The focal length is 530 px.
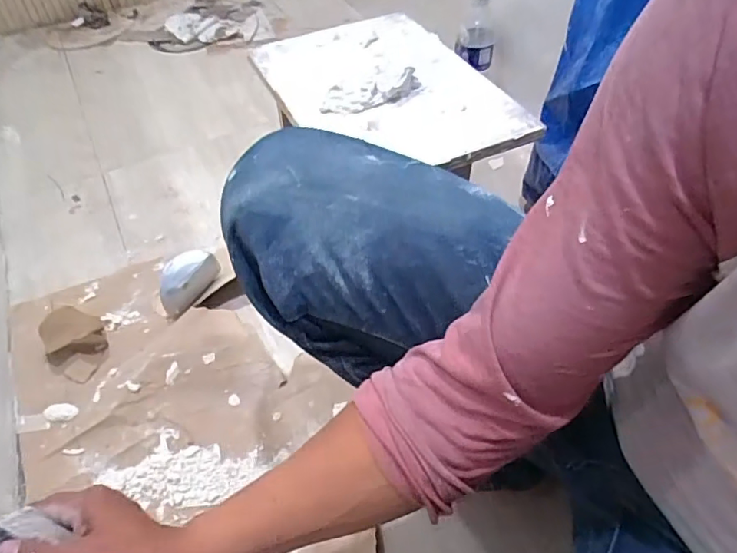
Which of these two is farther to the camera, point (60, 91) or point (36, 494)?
point (60, 91)

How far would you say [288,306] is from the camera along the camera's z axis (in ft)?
1.280

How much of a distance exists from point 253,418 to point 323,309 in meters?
0.401

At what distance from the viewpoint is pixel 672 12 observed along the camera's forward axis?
212mm

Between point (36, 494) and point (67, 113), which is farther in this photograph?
point (67, 113)

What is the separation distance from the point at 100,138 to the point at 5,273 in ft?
1.399

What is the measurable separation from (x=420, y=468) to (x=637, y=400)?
0.159 metres

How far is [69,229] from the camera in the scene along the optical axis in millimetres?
983

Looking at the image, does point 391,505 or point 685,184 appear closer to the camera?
point 685,184

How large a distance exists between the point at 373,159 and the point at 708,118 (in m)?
0.235

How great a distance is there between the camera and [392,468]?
35.1cm

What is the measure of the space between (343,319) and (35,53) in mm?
1561

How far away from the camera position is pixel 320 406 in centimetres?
72.8

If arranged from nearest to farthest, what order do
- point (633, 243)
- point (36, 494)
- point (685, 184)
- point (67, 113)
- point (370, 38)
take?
1. point (685, 184)
2. point (633, 243)
3. point (36, 494)
4. point (370, 38)
5. point (67, 113)

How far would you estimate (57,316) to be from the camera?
0.765 metres

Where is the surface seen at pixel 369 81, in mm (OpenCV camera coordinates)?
(1, -273, 747)

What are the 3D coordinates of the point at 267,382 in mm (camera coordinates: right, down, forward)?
(-143, 150, 749)

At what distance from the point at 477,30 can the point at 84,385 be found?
0.890 meters

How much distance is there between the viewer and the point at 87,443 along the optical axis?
69.6 centimetres

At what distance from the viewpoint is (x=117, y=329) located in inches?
32.44

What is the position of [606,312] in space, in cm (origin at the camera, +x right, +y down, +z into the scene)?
(11.6, 1.8, 26.3)

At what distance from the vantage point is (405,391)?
35.9cm

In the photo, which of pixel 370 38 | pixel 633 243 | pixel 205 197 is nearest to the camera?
pixel 633 243
